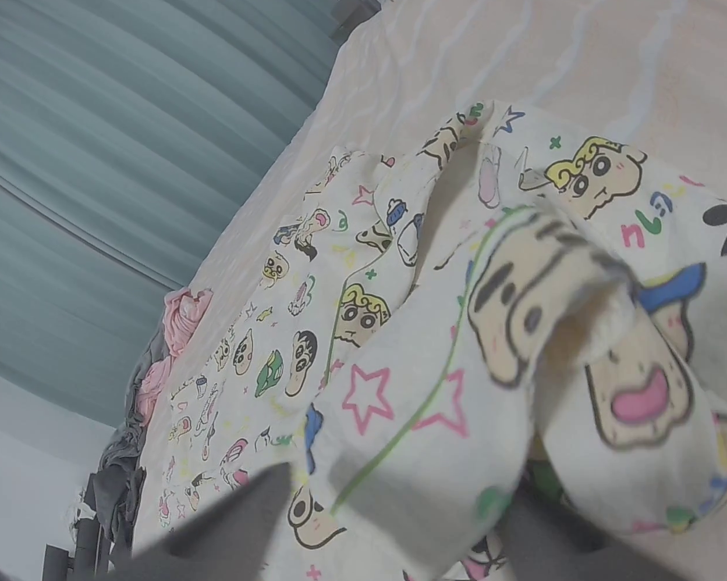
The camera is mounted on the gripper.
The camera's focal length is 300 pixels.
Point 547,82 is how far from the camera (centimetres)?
Looks like 16.3 centimetres.
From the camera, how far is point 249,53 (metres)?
Roughly 1.169 metres.
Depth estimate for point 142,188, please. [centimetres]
About 129.3 centimetres from the camera.
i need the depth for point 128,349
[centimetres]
It's about 167.3 centimetres away.
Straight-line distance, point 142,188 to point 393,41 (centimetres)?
Somewhere around 150.3 centimetres.
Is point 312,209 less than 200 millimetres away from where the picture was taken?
nope
